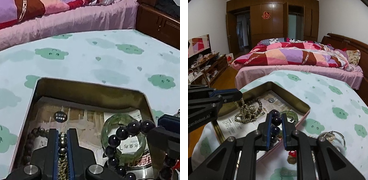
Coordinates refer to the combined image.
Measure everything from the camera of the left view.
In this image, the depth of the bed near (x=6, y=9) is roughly 731 millimeters.
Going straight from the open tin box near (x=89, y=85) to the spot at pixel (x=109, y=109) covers 53 millimeters.
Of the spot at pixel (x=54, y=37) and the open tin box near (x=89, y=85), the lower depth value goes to the open tin box near (x=89, y=85).
